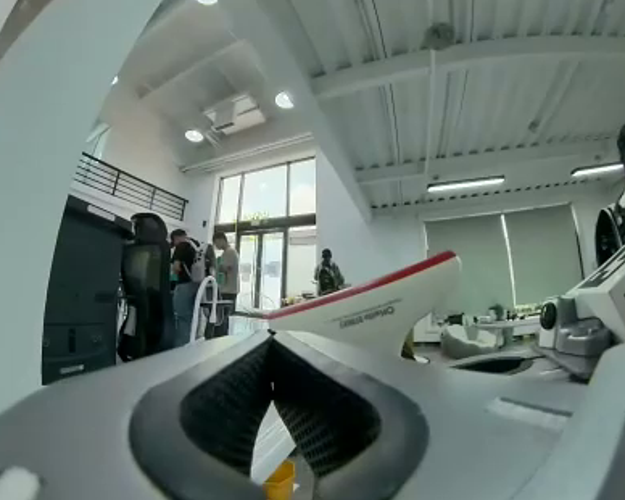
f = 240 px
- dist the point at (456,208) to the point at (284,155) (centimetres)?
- ~416.1 centimetres
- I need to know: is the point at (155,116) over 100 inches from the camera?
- yes
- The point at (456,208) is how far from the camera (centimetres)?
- Its depth is about 464.6 centimetres.
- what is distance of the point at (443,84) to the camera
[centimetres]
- The point at (443,84) sits about 181.5 centimetres away.
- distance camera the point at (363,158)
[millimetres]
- I'd estimate 3166 millimetres.
